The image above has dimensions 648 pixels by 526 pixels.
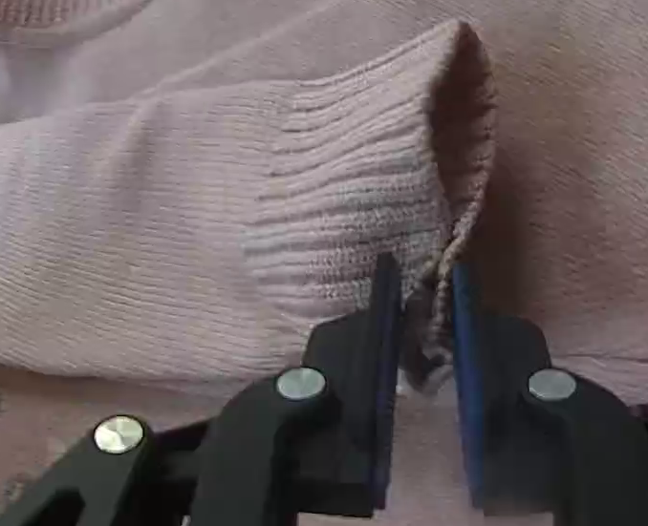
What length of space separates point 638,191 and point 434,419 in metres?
0.09

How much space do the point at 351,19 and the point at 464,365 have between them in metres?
0.14

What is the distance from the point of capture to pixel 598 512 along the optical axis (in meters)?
0.06

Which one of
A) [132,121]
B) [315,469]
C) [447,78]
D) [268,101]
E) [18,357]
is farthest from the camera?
[18,357]

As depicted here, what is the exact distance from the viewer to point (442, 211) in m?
0.12

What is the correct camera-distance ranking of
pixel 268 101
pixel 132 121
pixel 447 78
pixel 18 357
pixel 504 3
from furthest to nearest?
pixel 18 357 > pixel 132 121 > pixel 268 101 > pixel 504 3 > pixel 447 78

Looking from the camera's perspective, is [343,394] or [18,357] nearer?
[343,394]

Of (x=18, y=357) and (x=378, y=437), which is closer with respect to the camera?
(x=378, y=437)

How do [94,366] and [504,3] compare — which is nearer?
[504,3]

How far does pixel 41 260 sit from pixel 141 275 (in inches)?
2.85

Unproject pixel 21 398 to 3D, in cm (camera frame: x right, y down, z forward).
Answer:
(-15.4, 7.6, 26.6)

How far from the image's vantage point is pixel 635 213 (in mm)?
125

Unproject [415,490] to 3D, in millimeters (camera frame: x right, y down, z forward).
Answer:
(24, 69, 166)

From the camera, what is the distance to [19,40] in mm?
284

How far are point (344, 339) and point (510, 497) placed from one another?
0.125 ft

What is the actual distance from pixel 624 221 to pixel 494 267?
35 mm

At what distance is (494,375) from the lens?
83 millimetres

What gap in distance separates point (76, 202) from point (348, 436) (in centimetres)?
20.9

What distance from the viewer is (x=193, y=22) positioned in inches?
9.20

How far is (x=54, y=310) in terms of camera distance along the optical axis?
0.819 ft

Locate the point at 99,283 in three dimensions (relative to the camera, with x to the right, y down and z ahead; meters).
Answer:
(-0.094, 0.012, 0.236)

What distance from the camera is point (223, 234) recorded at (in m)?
0.19

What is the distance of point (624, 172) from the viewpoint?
12.7cm
